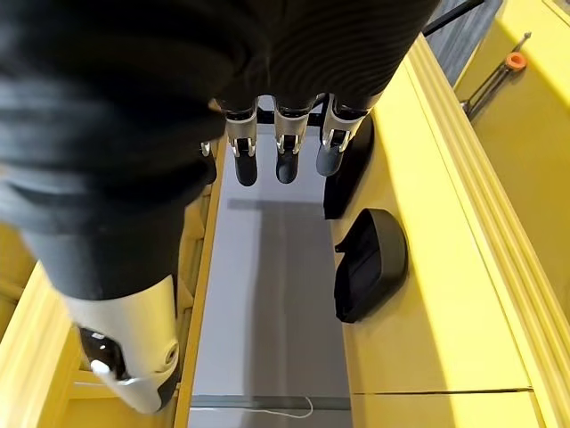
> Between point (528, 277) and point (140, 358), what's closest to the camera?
Looking at point (528, 277) and point (140, 358), what sits nearer the lens is point (140, 358).
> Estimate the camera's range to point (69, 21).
Point (69, 21) lies at roughly 39 millimeters from the camera.
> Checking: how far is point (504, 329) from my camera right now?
Looking through the camera, point (504, 329) is about 193 millimeters away.
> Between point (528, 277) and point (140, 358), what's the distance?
From point (528, 277) to point (140, 358) it is 250 millimeters.
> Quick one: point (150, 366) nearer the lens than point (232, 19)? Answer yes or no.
No
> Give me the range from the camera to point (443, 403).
The estimated depth of point (443, 403) from the camera is 252 millimeters.
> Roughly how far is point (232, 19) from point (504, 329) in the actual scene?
The distance from point (232, 19) to point (504, 329) is 244 millimeters.
